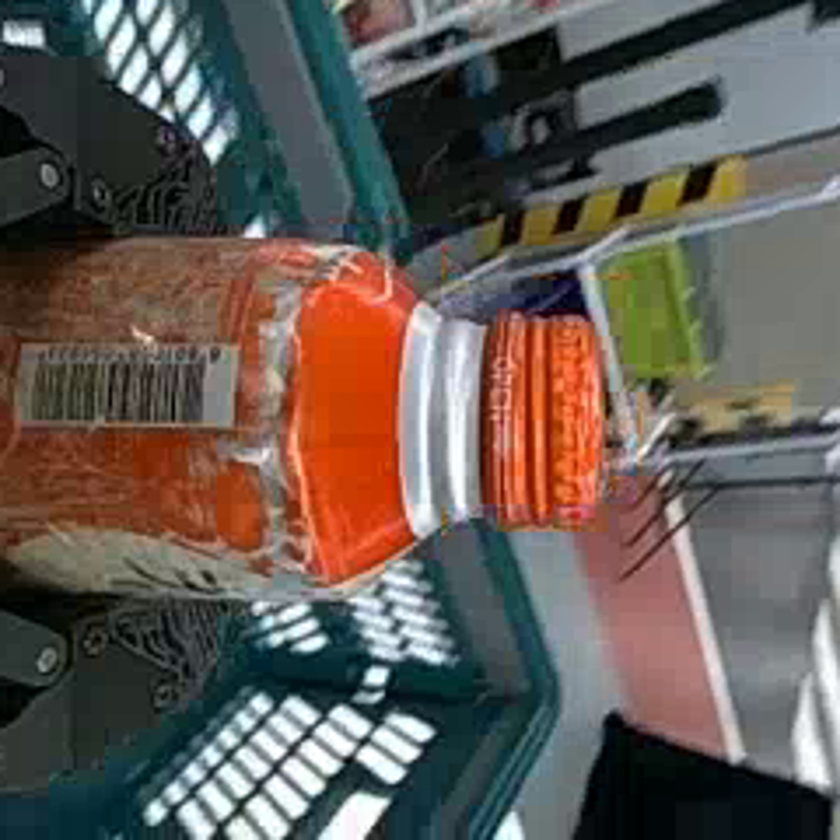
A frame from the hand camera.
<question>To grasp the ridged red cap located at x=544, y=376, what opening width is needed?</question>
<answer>Looks like 0.022 metres.</answer>
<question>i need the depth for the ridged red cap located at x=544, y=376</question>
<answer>Roughly 0.135 metres from the viewpoint.</answer>
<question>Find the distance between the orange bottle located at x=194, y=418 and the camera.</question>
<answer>Close to 0.123 metres.</answer>
